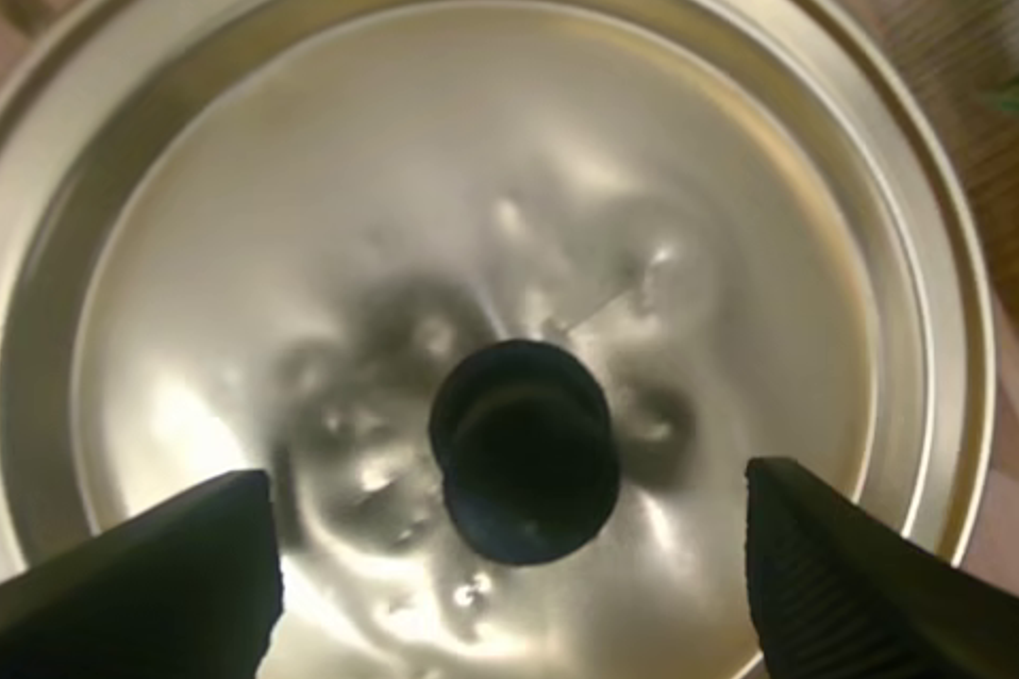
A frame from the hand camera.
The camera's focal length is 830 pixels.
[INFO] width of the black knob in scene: 2.3 centimetres.
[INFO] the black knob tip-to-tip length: 3.4 centimetres.
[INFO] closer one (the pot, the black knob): The black knob.
